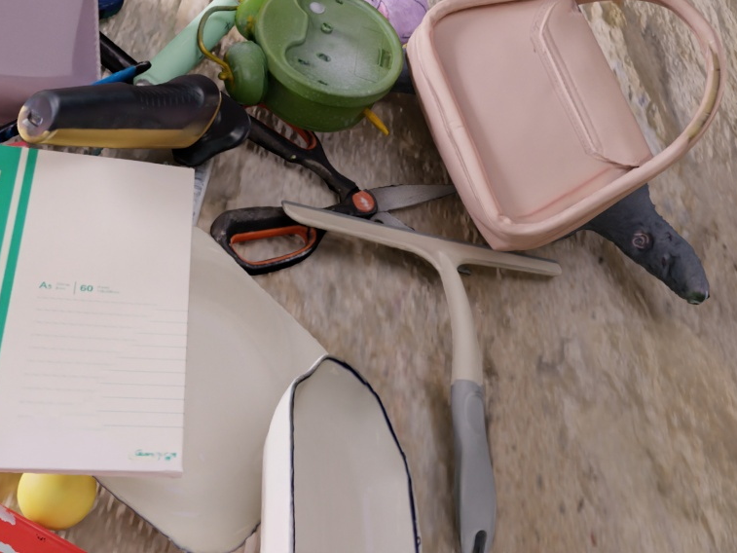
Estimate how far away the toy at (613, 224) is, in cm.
75.3
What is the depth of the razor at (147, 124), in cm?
58.1
